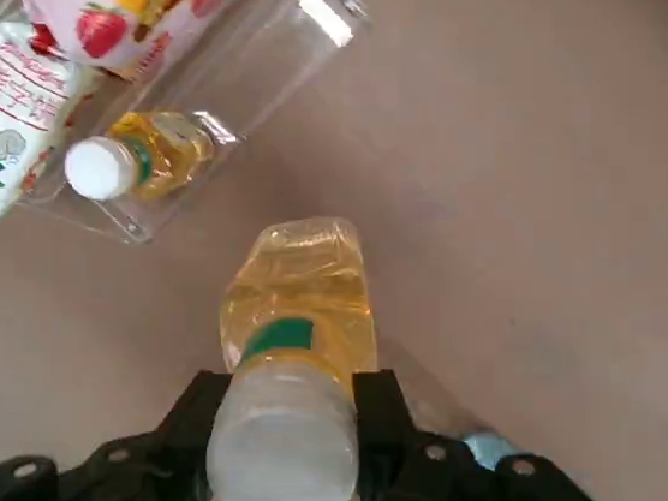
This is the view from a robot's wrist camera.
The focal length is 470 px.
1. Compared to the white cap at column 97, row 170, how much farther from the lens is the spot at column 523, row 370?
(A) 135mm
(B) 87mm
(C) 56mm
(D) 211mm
(D)
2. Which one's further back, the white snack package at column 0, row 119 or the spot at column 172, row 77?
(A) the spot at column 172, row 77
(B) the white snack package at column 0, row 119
(A)
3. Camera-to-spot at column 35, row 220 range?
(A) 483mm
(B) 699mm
(A)
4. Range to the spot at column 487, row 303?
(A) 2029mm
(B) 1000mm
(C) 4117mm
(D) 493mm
(D)
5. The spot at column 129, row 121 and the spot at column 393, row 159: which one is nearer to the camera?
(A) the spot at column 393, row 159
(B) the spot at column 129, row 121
(B)
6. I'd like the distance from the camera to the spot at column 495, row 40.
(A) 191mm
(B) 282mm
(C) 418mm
(C)
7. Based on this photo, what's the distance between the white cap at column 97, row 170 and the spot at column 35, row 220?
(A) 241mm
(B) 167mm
(A)
